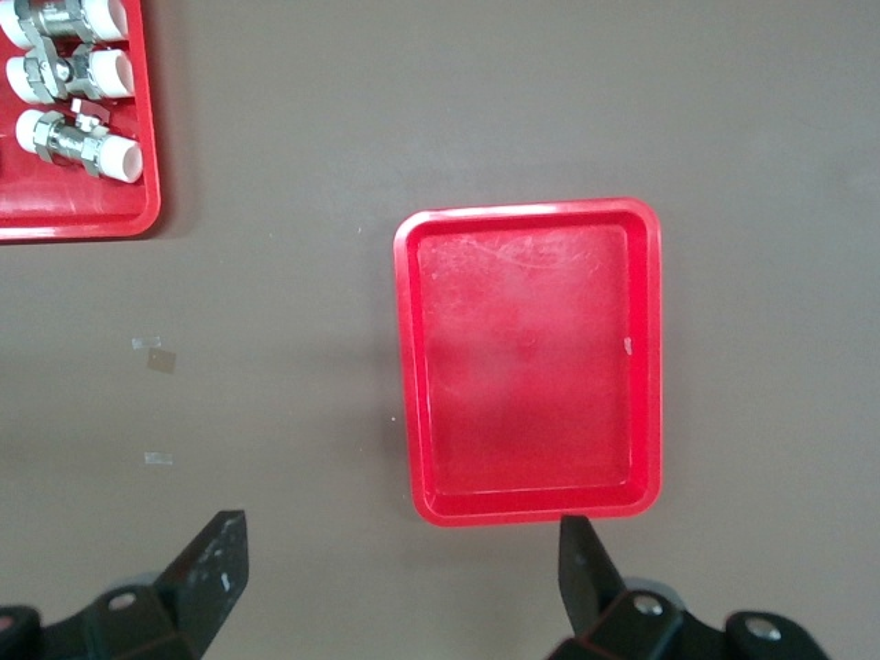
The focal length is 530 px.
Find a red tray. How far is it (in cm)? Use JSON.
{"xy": [530, 301], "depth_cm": 56.1}
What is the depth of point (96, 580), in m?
0.61
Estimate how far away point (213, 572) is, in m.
0.13
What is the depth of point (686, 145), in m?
0.54
